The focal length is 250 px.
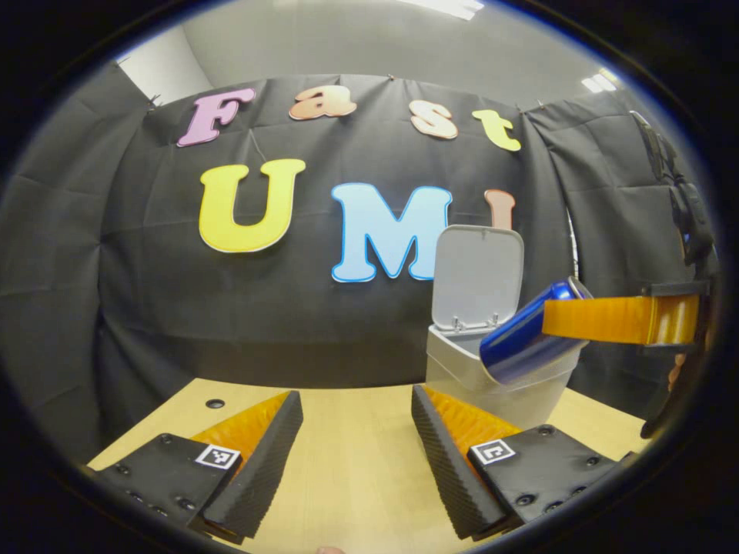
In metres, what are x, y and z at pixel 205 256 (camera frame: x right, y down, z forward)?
(-0.487, -0.072, 0.619)

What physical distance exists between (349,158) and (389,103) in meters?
0.377

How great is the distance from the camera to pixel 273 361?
2.251 feet

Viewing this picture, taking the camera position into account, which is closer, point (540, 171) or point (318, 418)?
point (318, 418)

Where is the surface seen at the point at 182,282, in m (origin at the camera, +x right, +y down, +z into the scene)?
(-0.573, 0.015, 0.602)

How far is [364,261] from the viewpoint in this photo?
737 mm

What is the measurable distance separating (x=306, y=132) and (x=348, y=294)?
63.1 centimetres

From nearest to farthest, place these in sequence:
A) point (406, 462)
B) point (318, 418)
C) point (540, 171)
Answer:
point (406, 462), point (318, 418), point (540, 171)

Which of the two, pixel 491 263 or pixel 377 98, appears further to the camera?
pixel 377 98

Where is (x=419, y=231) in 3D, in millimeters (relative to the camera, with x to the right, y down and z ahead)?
(163, -166, 778)

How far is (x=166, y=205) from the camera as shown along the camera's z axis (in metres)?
0.569

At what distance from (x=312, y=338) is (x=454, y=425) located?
68.1 cm

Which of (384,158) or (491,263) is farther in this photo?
(384,158)

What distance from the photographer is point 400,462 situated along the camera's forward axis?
0.392 metres

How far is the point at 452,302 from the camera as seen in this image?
462 millimetres

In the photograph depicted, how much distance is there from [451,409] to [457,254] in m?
0.391

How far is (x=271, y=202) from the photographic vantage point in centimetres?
65.6

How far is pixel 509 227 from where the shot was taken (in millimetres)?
883

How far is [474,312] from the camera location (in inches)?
18.62

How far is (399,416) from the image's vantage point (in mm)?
588

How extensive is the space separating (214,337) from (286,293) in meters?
0.292

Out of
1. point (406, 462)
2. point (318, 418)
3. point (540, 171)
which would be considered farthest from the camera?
point (540, 171)

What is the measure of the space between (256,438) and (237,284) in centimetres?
67.0
